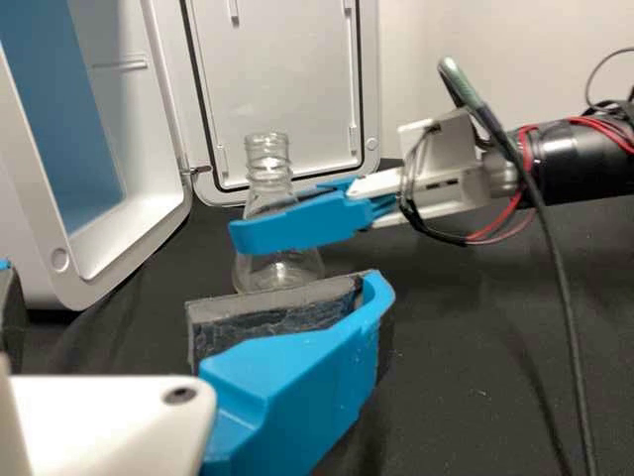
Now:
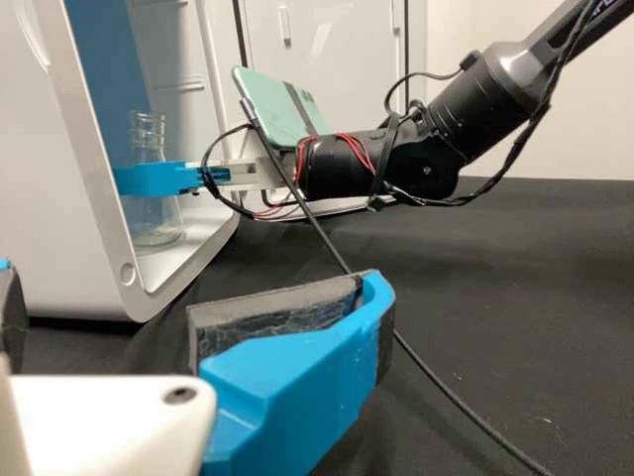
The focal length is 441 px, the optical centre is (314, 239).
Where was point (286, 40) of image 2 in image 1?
[234, 17]
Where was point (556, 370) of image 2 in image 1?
[494, 343]
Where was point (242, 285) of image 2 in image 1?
[189, 270]
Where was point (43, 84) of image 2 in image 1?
out of view
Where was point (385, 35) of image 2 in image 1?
[337, 16]
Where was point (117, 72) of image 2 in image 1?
[51, 49]
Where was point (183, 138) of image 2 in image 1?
[127, 119]
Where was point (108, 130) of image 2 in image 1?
[42, 109]
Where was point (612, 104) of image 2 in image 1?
[558, 88]
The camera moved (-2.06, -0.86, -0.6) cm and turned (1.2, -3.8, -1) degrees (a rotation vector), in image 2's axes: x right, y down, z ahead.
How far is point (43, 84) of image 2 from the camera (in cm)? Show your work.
Match in image 1: out of view, so can't triangulate
Depth ≈ 29.6 cm
